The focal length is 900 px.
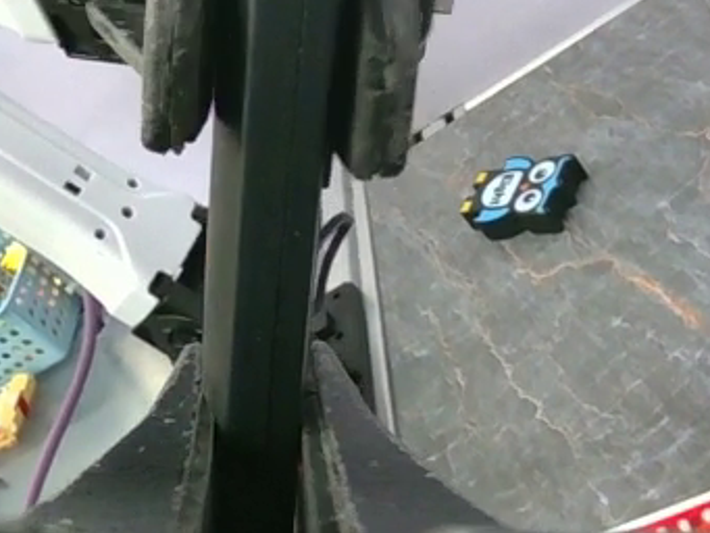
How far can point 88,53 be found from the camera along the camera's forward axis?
0.300m

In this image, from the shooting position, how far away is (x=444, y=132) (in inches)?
27.26

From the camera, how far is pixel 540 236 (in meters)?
0.547

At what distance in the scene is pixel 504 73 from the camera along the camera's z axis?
29.89 inches

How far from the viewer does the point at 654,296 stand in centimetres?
46.7

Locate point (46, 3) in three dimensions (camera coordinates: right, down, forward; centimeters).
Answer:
(-10.3, -8.8, 29.2)

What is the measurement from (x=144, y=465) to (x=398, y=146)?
0.139 feet

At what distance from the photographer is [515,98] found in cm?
66.0

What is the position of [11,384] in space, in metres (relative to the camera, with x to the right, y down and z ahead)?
(-0.318, 0.109, 0.808)

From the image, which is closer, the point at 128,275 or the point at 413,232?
the point at 128,275

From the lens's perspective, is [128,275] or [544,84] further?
[544,84]

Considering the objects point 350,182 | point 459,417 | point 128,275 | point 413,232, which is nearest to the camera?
point 128,275

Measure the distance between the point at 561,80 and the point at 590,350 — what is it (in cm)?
24.5

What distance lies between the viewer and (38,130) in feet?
1.443

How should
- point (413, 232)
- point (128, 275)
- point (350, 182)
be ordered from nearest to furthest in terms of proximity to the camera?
point (128, 275), point (413, 232), point (350, 182)

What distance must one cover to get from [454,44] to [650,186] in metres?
0.273

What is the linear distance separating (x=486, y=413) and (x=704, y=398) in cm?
11.1

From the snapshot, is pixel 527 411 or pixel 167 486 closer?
pixel 167 486

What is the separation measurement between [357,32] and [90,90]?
0.704m

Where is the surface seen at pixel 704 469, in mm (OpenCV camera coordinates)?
(145, 85, 391)

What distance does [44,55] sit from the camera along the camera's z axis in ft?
2.366

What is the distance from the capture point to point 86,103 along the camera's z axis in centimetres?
75.1

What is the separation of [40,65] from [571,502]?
54.7cm
